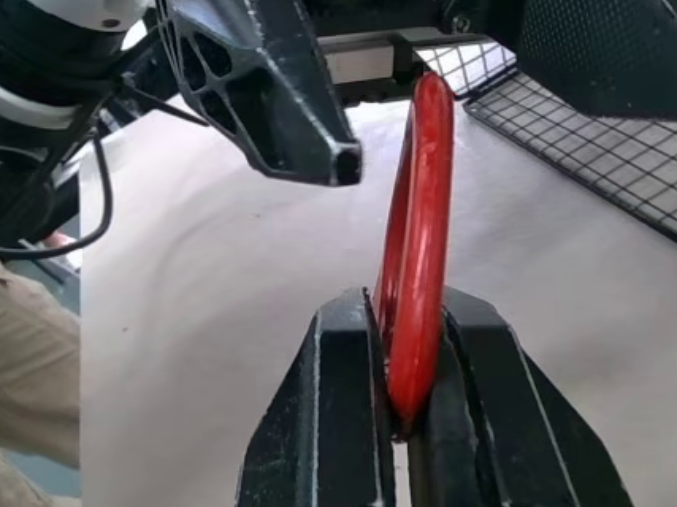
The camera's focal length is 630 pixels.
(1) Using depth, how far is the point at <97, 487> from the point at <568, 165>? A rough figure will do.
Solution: 245 millimetres
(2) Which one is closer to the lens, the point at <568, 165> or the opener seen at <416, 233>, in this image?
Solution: the opener seen at <416, 233>
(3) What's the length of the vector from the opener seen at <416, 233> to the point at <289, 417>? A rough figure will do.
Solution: 24 millimetres
